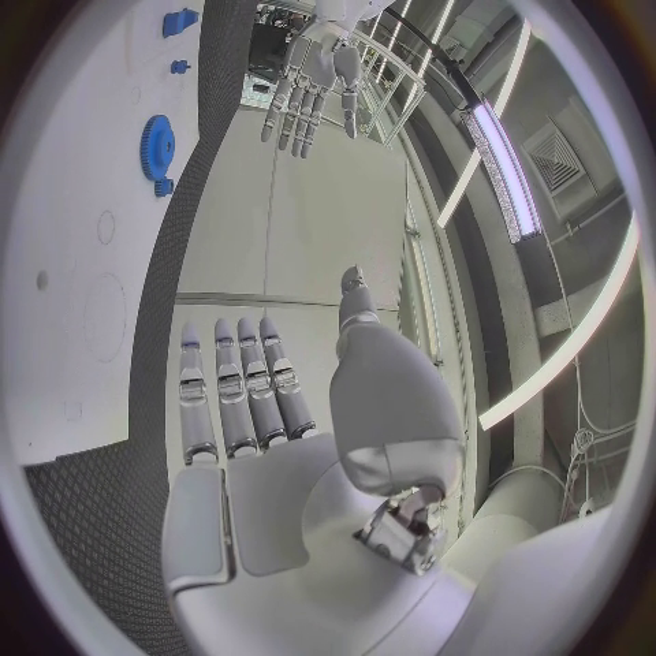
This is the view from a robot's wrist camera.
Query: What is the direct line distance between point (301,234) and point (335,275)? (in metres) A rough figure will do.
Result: Just about 0.30 m.
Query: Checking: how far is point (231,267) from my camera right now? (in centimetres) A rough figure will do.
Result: The camera is 97 cm from point (231,267).
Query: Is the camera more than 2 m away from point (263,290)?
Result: no
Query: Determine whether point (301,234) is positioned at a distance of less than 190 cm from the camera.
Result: yes
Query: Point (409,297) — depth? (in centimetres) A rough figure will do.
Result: Maybe 210 cm.
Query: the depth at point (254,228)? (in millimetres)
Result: Around 970 mm.
